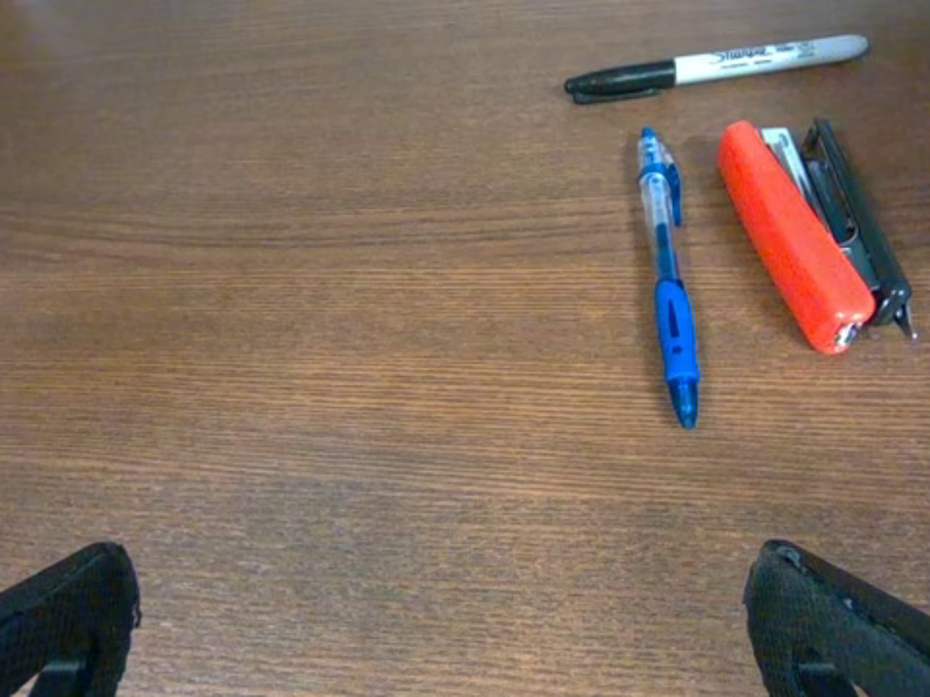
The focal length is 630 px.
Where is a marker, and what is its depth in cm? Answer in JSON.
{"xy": [630, 80], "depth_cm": 29.6}
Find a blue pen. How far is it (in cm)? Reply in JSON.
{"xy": [661, 175], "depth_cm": 25.9}
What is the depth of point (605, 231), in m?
0.260
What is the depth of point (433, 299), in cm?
25.5
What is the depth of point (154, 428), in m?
0.242
